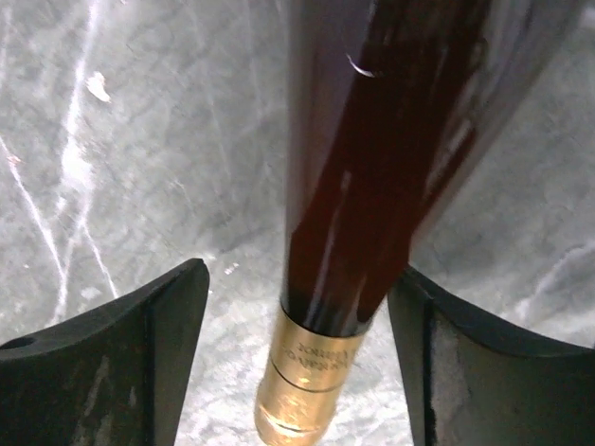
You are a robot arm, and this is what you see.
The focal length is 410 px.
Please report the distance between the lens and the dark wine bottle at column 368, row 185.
The camera is 11.8 centimeters from the dark wine bottle at column 368, row 185.

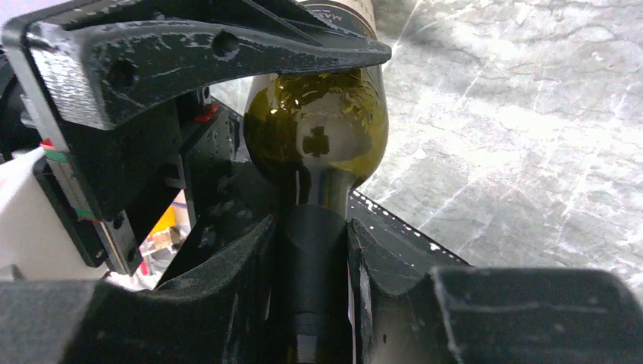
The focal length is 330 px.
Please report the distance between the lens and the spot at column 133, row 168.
The camera is 11.2 centimeters from the spot at column 133, row 168.

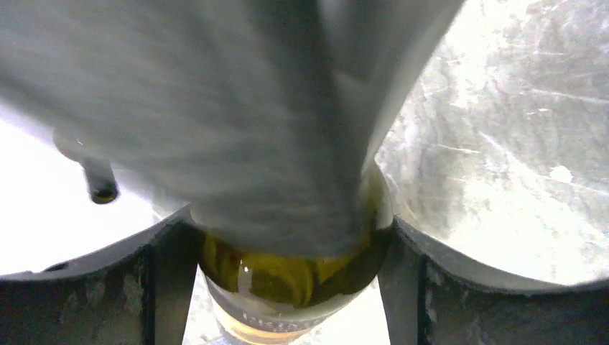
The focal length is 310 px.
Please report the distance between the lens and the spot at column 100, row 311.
The camera is 6.8 centimeters from the spot at column 100, row 311.

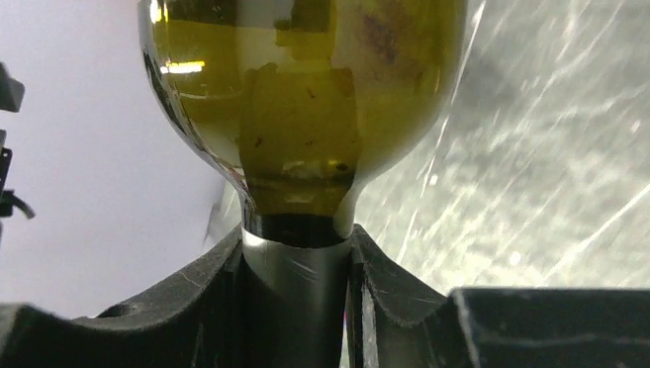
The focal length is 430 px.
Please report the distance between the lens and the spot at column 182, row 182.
The camera is 85.0 centimeters from the spot at column 182, row 182.

